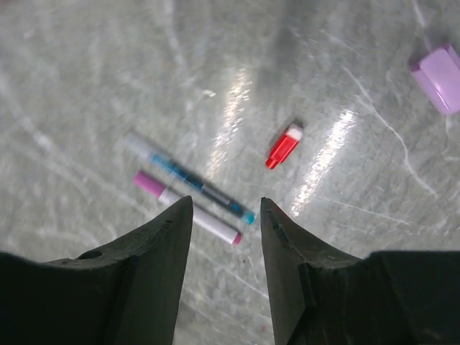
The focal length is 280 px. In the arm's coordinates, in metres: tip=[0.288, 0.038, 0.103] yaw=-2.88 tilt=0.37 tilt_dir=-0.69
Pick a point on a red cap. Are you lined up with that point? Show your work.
Red cap: at (284, 146)
Where the gripper would land: (256, 130)
Error right in the picture ≈ 0.023 m
Error up in the picture ≈ -0.006 m
Picture right, in the arm's axes = (cos(yaw), sin(yaw)) = (cos(-2.88), sin(-2.88)) = (-0.966, -0.259)
Picture up, in the arm's axes = (-sin(yaw), cos(yaw)) = (0.259, -0.966)
Move = error right × picture right + error up × picture up = 0.023 × (-0.966, -0.259) + (-0.006) × (0.259, -0.966) = (-0.024, 0.000) m
Goal = tip + move = (0.288, 0.038) + (-0.024, 0.000) = (0.264, 0.038) m
Length of the move = √((-0.024)² + 0.000²) = 0.024 m
Lined up (within 0.02 m)? 0.024 ≥ 0.02, so no
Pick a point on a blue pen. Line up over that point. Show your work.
Blue pen: at (190, 180)
Where the gripper would land: (256, 130)
Error right in the picture ≈ -0.059 m
Error up in the picture ≈ -0.054 m
Picture right, in the arm's axes = (cos(yaw), sin(yaw)) = (cos(-2.88), sin(-2.88)) = (-0.966, -0.259)
Picture up, in the arm's axes = (-sin(yaw), cos(yaw)) = (0.259, -0.966)
Move = error right × picture right + error up × picture up = -0.059 × (-0.966, -0.259) + (-0.054) × (0.259, -0.966) = (0.043, 0.067) m
Goal = tip + move = (0.288, 0.038) + (0.043, 0.067) = (0.331, 0.105) m
Length of the move = √(0.043² + 0.067²) = 0.080 m
Lined up before the move (within 0.02 m)? 0.080 ≥ 0.02, so no
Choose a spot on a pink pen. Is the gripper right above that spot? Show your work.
Pink pen: at (208, 221)
Where the gripper would land: (256, 130)
Error right in the picture ≈ -0.045 m
Error up in the picture ≈ -0.102 m
Picture right, in the arm's axes = (cos(yaw), sin(yaw)) = (cos(-2.88), sin(-2.88)) = (-0.966, -0.259)
Picture up, in the arm's axes = (-sin(yaw), cos(yaw)) = (0.259, -0.966)
Move = error right × picture right + error up × picture up = -0.045 × (-0.966, -0.259) + (-0.102) × (0.259, -0.966) = (0.017, 0.110) m
Goal = tip + move = (0.288, 0.038) + (0.017, 0.110) = (0.305, 0.148) m
Length of the move = √(0.017² + 0.110²) = 0.111 m
Lined up (within 0.02 m)? 0.111 ≥ 0.02, so no
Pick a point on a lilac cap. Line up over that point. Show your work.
Lilac cap: at (440, 77)
Where the gripper would land: (256, 130)
Error right in the picture ≈ 0.112 m
Error up in the picture ≈ 0.052 m
Picture right, in the arm's axes = (cos(yaw), sin(yaw)) = (cos(-2.88), sin(-2.88)) = (-0.966, -0.259)
Picture up, in the arm's axes = (-sin(yaw), cos(yaw)) = (0.259, -0.966)
Move = error right × picture right + error up × picture up = 0.112 × (-0.966, -0.259) + 0.052 × (0.259, -0.966) = (-0.095, -0.079) m
Goal = tip + move = (0.288, 0.038) + (-0.095, -0.079) = (0.193, -0.041) m
Length of the move = √((-0.095)² + (-0.079)²) = 0.124 m
Lined up before the move (within 0.02 m)? 0.124 ≥ 0.02, so no
